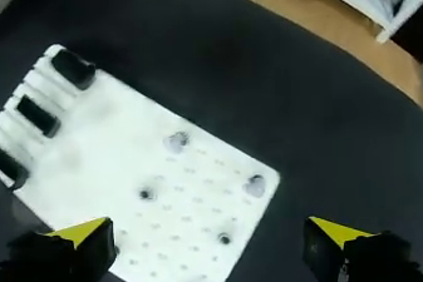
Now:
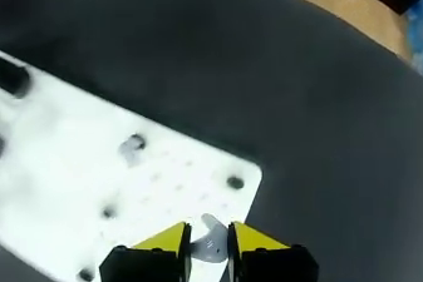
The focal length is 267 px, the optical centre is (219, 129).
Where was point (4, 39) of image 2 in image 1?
[66, 38]
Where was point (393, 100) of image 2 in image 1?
[398, 133]
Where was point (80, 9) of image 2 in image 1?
[140, 25]
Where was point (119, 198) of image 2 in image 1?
[156, 184]
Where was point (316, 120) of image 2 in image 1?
[329, 142]
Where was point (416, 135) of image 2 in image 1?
[418, 165]
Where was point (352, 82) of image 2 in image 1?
[362, 113]
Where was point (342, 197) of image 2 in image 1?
[346, 210]
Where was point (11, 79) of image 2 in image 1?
[79, 72]
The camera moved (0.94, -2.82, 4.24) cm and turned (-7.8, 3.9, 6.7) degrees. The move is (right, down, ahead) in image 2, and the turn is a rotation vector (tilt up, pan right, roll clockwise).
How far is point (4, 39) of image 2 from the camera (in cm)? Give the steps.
In image 1: (66, 38)
Lens distortion: too large to triangulate
Depth: about 20.0 cm
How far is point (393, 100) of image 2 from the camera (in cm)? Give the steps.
In image 1: (398, 133)
Lens distortion: too large to triangulate
Depth: about 25.7 cm
